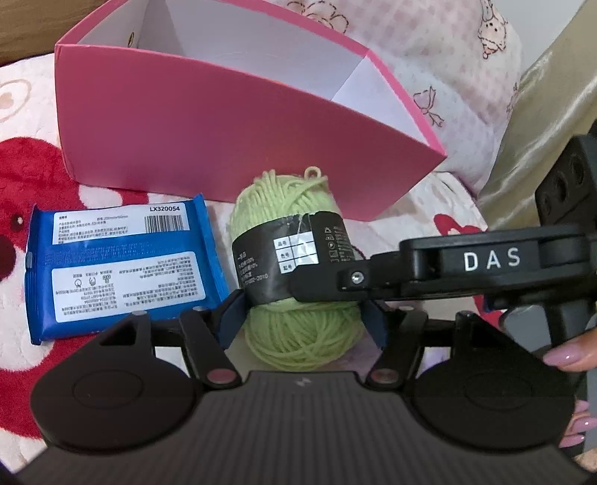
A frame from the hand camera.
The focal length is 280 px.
**Where in the image can you see the open pink box?**
[209, 149]

**Camera-wise, the point at [349, 216] or the point at [211, 344], which is closer? Answer in a sentence.**
When the point at [349, 216] and the point at [211, 344] are compared by distance to the camera, the closer is the point at [211, 344].

**farther from camera: the point at [441, 180] than the light green yarn ball? Answer yes or no.**
yes

**Find the pink checked pillow. Give the pixel, then the depth in cm.**
[428, 49], 32.7 centimeters

